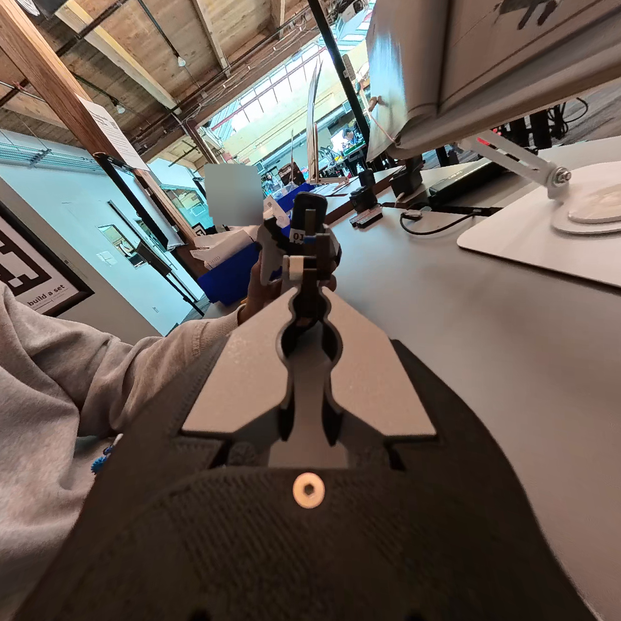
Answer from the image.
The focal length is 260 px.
### Please tell me the depth of the spot at pixel (149, 267) as seen from the camera.
Its depth is about 487.8 cm.

### Camera-to-spot at pixel (526, 348) range?
It's roughly 16.9 cm from the lens.

### How far back from the lens is the spot at pixel (603, 367)?
Around 13.9 cm.

### The spot at pixel (453, 294) is how far from the camera?
Roughly 25.0 cm from the viewpoint.

### Quick one: depth of the spot at pixel (212, 370)?
The camera is 8.1 cm from the spot at pixel (212, 370).

### How far does the camera sit from the spot at pixel (378, 225)?
Somewhere near 55.5 cm.

### What distance separates the spot at pixel (30, 72) from the camera?
About 147.2 cm.

